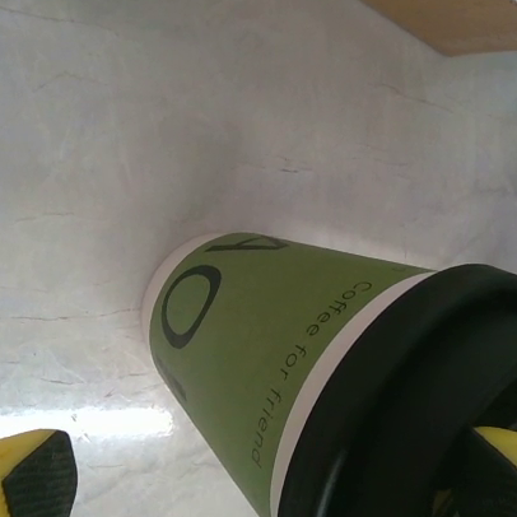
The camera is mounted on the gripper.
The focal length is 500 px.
**Question:** If the two vertical halves of the frame changed places, would the lid at (431, 417) be found to the right of the centre line? Format: JSON
**Answer:** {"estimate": "no"}

**Question:** Does dragging the lid at (431, 417) leftward take it away from the middle of the image? Format: JSON
**Answer:** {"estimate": "no"}

